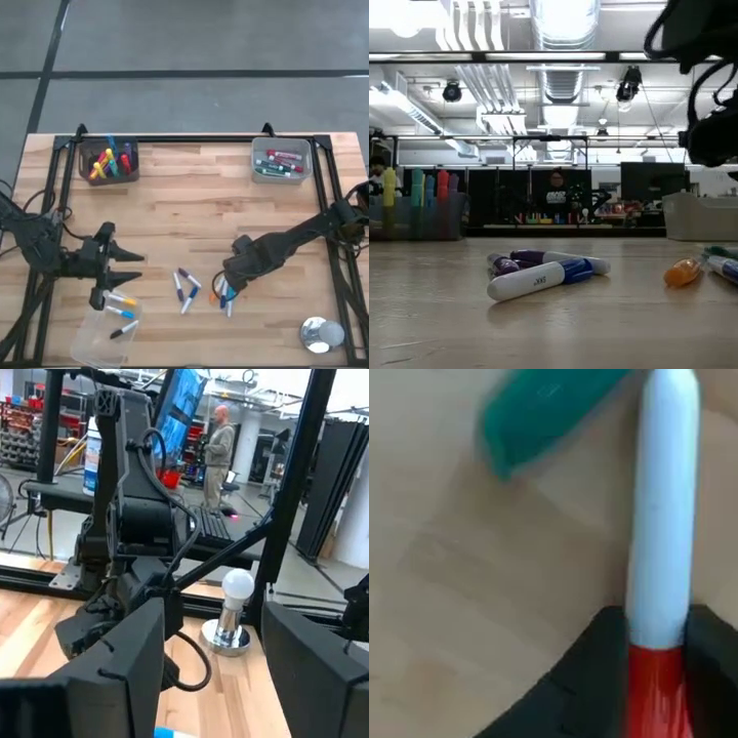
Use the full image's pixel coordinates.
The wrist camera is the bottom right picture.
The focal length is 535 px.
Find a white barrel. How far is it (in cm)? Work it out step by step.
Position in the image: (650, 632)
Edge pixels: (635, 504), (694, 507)
Size in the image = sqrt((694 - 635)**2 + (507 - 504)**2) = 59 px
Physical size ~ 1.0 cm
Distance = focal length * physical size / size in the image = 535 * 1.0 / 59 = 9.1 cm
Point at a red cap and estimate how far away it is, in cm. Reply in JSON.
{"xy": [657, 719], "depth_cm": 10.3}
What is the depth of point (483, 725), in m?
0.12
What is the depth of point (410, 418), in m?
0.10
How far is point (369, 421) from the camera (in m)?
0.10
